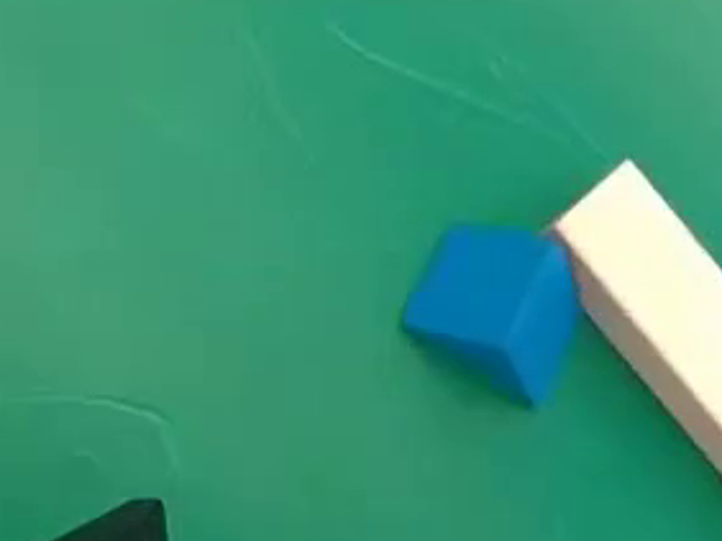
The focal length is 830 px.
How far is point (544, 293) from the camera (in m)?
0.189
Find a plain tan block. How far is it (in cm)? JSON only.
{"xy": [687, 332], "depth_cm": 19.7}
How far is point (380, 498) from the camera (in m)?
0.187
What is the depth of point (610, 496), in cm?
20.3
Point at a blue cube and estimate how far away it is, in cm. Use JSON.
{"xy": [495, 308], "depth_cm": 18.6}
